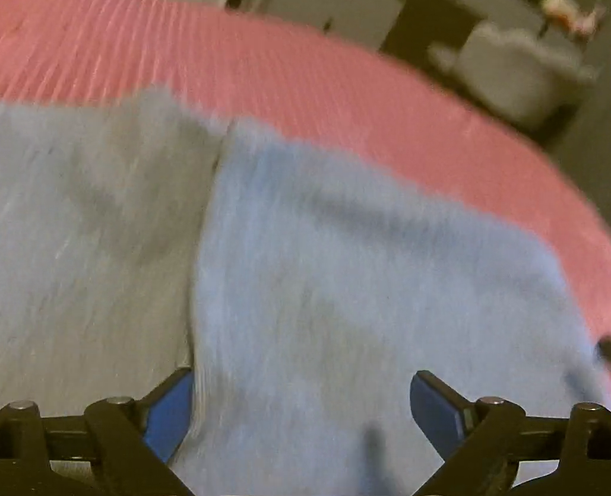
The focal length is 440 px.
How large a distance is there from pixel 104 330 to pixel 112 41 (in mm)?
300

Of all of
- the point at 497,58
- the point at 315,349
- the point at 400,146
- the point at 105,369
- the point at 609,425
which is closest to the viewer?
the point at 609,425

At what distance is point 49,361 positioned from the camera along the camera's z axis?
137 mm

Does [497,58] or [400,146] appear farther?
[497,58]

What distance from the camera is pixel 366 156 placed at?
1.228ft

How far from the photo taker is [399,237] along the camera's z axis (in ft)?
0.795

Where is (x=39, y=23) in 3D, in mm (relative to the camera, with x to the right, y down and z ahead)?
(-244, -211, 313)

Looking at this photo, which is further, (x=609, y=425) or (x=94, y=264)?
(x=94, y=264)

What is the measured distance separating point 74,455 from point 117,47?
359 millimetres

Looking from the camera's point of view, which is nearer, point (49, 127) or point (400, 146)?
point (49, 127)

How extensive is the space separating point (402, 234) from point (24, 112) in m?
0.220

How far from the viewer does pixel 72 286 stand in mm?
156

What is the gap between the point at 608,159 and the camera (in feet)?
4.407

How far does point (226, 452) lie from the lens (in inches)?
5.50

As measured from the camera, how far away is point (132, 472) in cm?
6.5

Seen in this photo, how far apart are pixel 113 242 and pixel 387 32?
157.0 cm

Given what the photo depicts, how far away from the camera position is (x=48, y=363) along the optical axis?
136mm

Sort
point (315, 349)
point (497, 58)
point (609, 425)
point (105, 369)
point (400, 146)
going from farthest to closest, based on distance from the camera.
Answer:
point (497, 58) > point (400, 146) > point (315, 349) > point (105, 369) > point (609, 425)

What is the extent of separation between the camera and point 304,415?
0.161m

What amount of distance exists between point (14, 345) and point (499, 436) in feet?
0.517

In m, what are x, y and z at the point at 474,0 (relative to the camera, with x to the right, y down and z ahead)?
(0.627, -0.926, 1.367)

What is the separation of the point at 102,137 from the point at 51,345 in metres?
0.111

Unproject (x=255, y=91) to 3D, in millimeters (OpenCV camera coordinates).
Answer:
(-44, -139, 372)
